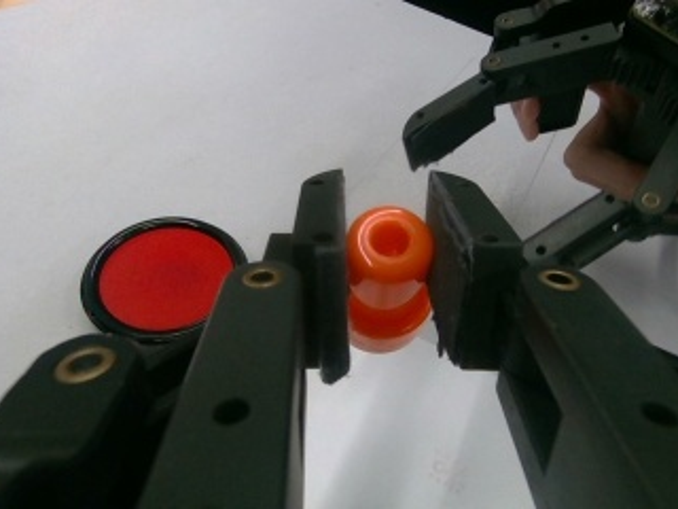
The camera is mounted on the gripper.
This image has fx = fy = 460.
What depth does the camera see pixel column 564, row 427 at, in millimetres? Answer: 60 mm.
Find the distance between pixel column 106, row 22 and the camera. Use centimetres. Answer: 34.7 cm.
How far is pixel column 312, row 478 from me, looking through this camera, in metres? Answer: 0.169 m.
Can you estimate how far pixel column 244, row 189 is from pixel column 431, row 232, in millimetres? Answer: 173 mm.
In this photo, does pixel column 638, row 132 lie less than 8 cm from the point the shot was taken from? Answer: Nope.
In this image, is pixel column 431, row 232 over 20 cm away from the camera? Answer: Nope.
